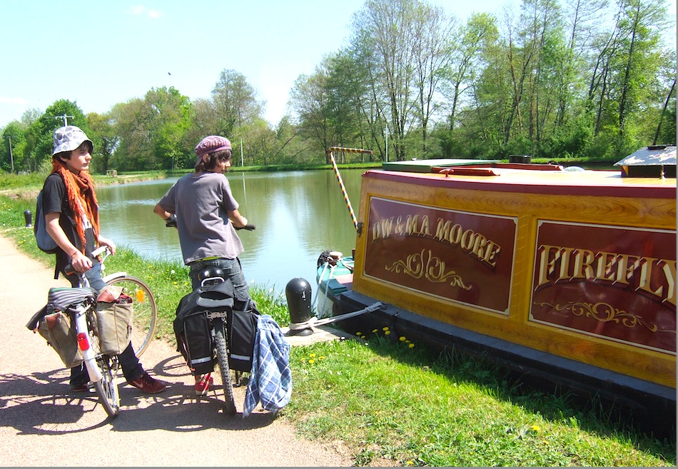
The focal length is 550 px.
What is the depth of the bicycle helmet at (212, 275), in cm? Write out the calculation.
Edges: (198, 276), (225, 276)
True span ~ 17.9 cm
Apparent span = 225 - 198 = 27 px
Depth = focal length * true span / apparent span = 550 * 17.9 / 27 = 364.6 cm
